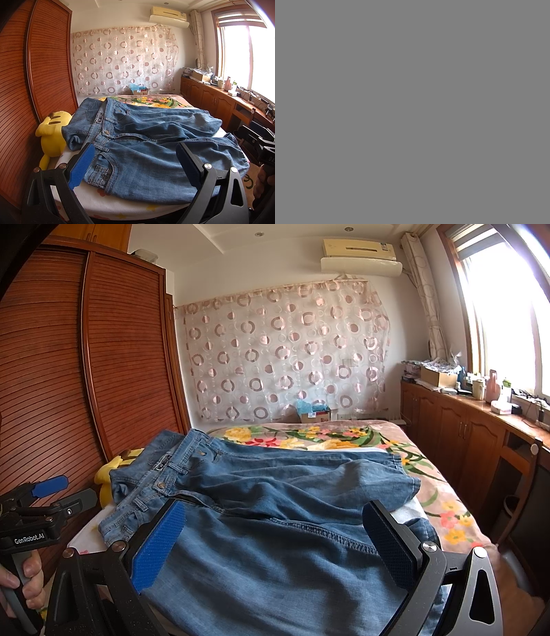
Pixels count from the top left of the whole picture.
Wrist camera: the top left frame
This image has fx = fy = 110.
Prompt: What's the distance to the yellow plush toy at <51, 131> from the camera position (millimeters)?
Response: 451 millimeters

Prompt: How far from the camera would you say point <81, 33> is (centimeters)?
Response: 149.3 centimeters

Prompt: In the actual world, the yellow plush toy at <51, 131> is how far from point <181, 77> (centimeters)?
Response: 245.2 centimeters

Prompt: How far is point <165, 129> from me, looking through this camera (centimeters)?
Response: 35.9 centimeters

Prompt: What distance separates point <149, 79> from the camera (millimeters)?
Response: 2136 millimeters

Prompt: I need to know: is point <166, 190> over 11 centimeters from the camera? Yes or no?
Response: yes

